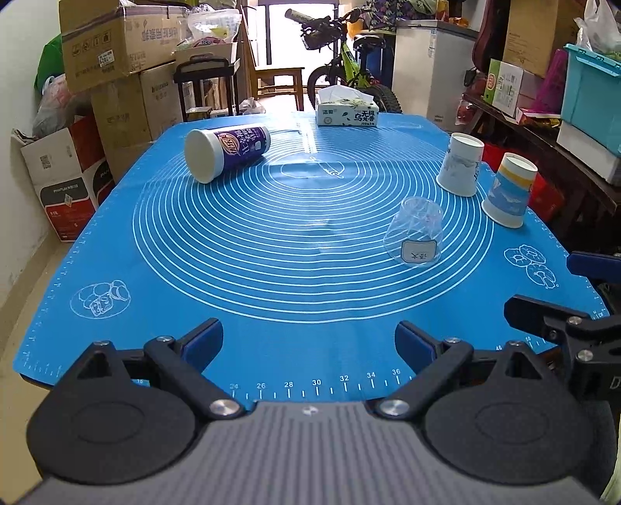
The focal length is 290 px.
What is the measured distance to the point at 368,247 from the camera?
30.0cm

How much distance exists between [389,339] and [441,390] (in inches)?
6.15

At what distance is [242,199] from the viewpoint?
37.0 centimetres

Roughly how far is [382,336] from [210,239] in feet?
0.680

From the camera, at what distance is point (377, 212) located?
1.143ft

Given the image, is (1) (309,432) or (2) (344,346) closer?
(1) (309,432)

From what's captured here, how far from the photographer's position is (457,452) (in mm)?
41

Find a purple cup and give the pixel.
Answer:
(227, 149)

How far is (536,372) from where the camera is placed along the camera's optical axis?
64 millimetres

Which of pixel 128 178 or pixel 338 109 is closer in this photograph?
pixel 128 178

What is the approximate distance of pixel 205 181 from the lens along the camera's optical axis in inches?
15.66

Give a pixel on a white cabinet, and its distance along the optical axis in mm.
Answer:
(434, 66), 1188 mm

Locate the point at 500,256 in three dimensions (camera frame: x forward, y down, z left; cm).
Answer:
(28.9, 0.3, -22.1)

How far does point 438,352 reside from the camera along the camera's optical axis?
0.098m

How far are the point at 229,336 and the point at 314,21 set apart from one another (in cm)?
149.5

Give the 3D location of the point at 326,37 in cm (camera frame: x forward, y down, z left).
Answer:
(131.0, -122.8, -8.2)

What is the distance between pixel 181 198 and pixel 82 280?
18.1cm

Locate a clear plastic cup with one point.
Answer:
(414, 235)

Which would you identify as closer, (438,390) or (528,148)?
(438,390)

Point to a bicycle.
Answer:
(346, 73)

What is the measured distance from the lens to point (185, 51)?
28.30 inches

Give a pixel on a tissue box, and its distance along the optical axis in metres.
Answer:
(347, 110), 0.572 metres

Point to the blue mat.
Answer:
[271, 249]
